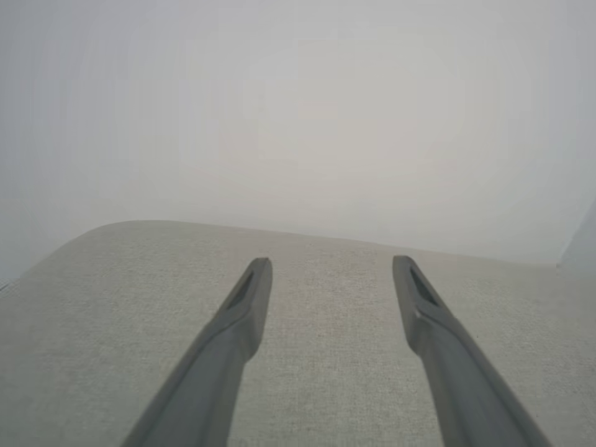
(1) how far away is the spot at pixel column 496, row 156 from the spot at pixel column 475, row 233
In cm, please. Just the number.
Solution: 18.3
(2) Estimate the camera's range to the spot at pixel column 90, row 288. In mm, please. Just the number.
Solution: 338
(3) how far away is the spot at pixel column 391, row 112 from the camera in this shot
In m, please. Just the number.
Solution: 0.561
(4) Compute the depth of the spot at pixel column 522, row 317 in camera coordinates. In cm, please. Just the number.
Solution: 31.7
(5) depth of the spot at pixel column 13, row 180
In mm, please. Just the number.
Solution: 680
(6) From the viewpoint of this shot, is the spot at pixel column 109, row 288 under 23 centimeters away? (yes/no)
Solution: No.
